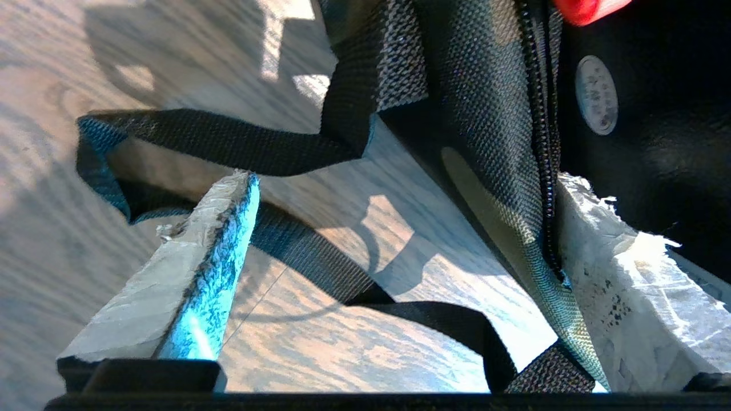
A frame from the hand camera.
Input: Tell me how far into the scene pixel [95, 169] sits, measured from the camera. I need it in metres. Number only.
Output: 0.191
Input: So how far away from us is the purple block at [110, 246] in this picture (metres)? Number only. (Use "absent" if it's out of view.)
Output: absent
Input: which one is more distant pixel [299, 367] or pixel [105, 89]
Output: pixel [299, 367]
